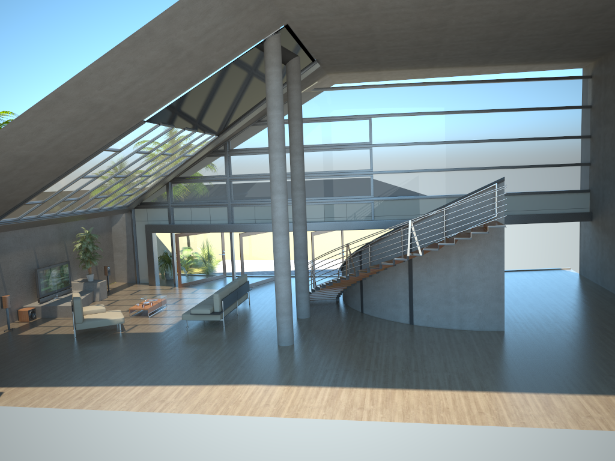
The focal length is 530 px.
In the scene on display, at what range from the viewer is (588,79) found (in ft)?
57.7

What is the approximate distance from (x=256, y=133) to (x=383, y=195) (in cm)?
483

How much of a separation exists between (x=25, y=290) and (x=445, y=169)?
1361 cm

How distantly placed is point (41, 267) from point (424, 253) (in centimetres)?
1183

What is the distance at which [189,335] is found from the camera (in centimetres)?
1332

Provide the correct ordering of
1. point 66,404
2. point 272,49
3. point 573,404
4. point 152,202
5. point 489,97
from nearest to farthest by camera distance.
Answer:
1. point 573,404
2. point 66,404
3. point 272,49
4. point 489,97
5. point 152,202

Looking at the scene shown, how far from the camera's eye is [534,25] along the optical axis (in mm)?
12399

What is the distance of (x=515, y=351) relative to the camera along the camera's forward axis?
36.8ft

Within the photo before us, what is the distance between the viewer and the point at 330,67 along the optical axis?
1633 cm

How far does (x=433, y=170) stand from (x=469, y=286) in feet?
19.6

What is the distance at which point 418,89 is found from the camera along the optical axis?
57.2 ft

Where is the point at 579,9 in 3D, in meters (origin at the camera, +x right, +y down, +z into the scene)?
(5.78, -4.68, 11.30)

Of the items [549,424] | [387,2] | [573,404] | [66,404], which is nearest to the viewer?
[549,424]

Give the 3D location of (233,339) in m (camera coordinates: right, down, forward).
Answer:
(-1.79, 2.62, 12.82)

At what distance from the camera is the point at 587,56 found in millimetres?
16247

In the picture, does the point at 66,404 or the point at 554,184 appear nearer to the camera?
the point at 66,404

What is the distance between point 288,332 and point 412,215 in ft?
24.6

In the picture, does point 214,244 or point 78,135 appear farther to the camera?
point 214,244

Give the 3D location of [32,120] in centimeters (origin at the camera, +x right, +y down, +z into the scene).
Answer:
(-475, -190, 918)

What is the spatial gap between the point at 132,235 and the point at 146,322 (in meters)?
6.40

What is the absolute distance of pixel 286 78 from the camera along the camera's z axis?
15144 millimetres

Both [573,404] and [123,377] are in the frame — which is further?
[123,377]

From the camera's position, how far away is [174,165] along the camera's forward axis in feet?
57.8
